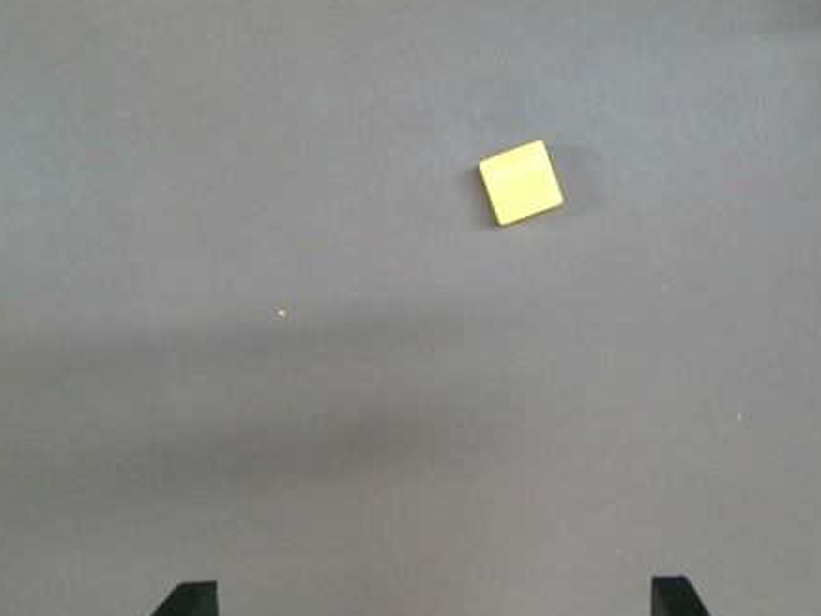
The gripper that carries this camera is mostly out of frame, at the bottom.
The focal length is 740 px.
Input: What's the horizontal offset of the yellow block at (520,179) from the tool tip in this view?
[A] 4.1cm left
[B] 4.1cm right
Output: B
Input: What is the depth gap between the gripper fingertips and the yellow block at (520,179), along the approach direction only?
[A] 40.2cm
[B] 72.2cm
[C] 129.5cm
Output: A
